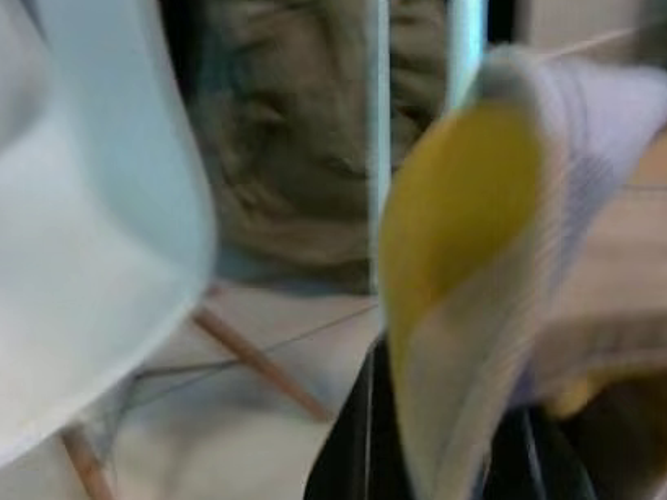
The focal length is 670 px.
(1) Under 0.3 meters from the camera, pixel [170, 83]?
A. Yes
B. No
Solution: B.
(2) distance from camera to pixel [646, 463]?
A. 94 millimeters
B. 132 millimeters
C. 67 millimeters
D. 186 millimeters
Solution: A.
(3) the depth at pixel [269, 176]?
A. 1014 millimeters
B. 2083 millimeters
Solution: A.
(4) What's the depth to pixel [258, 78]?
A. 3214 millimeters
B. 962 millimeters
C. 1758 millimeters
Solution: B.
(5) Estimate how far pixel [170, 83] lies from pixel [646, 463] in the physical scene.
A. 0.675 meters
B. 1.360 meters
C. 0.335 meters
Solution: A.
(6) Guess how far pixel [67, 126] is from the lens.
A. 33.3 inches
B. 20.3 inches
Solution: A.
